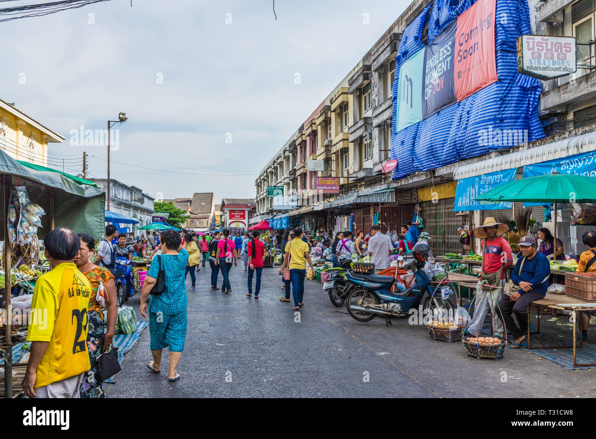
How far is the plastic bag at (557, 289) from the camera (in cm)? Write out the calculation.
Edges: (548, 288), (565, 289)
True size ≈ 31.9 cm
Apparent size = √((565 − 548)² + (289 − 288)²) = 17 px
Focal length ≈ 450 px
Distance = focal length × true size / apparent size = 450 × 31.9 / 17 = 844.4 cm
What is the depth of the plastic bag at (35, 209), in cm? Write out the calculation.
Edges: (28, 204), (44, 215)
True size ≈ 21.5 cm
Apparent size = √((44 − 28)² + (215 − 204)²) = 19 px
Distance = focal length × true size / apparent size = 450 × 21.5 / 19 = 509.2 cm
